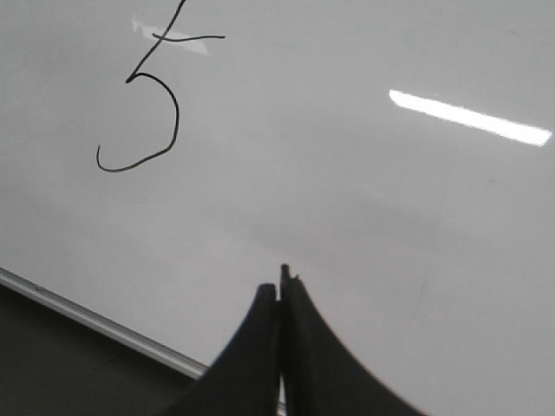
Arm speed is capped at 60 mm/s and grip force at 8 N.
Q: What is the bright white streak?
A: A reflection of a light
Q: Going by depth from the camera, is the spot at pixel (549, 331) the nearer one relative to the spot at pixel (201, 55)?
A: Yes
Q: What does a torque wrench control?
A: How tightly a fastener is turned
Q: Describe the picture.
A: A dark pointed gripper is in front of a glossy white board with a black handwritten mark at the upper left and a bright light reflection at the upper right.
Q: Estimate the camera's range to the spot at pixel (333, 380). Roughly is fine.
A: Roughly 7 centimeters
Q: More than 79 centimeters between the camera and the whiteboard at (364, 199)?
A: No
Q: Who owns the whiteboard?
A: I can't tell from the photo who owns it.
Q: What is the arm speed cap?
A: The arm speed cap is 60 mm/s.
